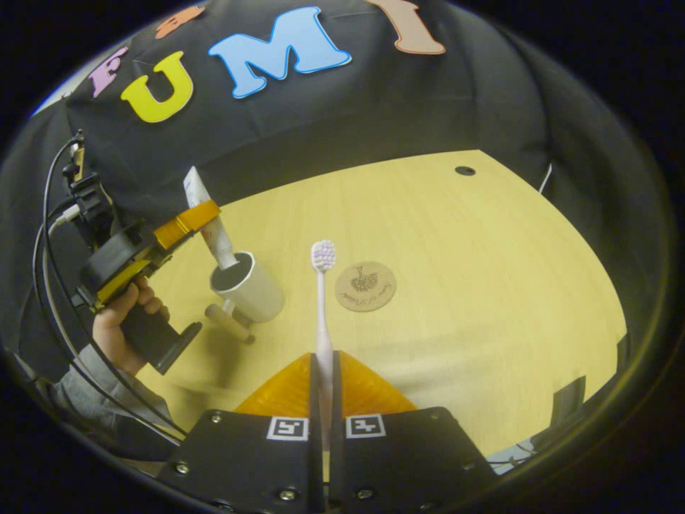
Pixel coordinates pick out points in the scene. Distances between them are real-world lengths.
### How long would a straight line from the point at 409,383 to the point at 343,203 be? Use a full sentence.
The distance of the point at 409,383 from the point at 343,203 is about 44.5 centimetres.

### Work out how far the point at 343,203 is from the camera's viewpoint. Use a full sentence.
The photo places the point at 343,203 at a depth of 53.1 centimetres.

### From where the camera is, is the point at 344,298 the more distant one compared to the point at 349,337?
Yes

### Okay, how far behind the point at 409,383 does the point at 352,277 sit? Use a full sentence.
In this image, the point at 352,277 is behind the point at 409,383 by roughly 13.5 centimetres.

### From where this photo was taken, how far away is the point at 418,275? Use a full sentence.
The range from the camera to the point at 418,275 is 33.4 centimetres.

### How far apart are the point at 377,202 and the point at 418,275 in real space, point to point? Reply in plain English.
Straight-line distance, the point at 377,202 to the point at 418,275: 24.0 centimetres.

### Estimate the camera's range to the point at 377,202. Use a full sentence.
The point at 377,202 sits 50.0 centimetres from the camera.

